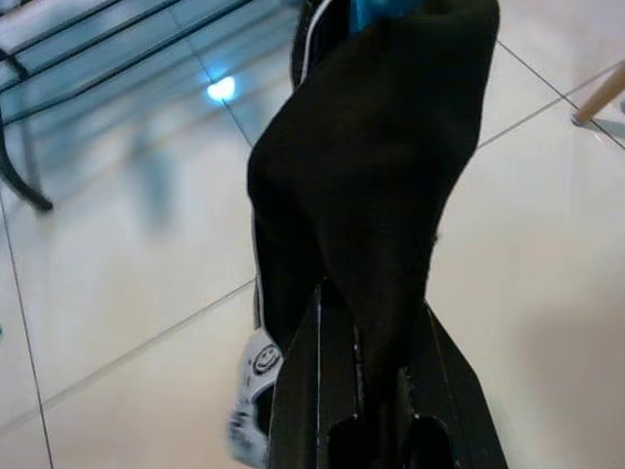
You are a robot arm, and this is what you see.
Seen from the camera, point (1, 362) lies at a depth of 81.2 centimetres.
Seen from the camera, point (338, 282) lies at a depth of 7.9 centimetres.
Seen from the camera, point (407, 436) lies at a depth of 6.6 centimetres.
Seen from the camera, point (409, 424) lies at a depth of 6.6 centimetres.
Seen from the camera, point (234, 129) lies at a depth of 91.1 centimetres.
Seen from the camera, point (218, 103) lies at a depth of 94.6 centimetres.
From the lens, point (477, 451) is about 6.2 centimetres away.
distance from point (407, 436) to point (218, 103) is roughly 95.6 centimetres
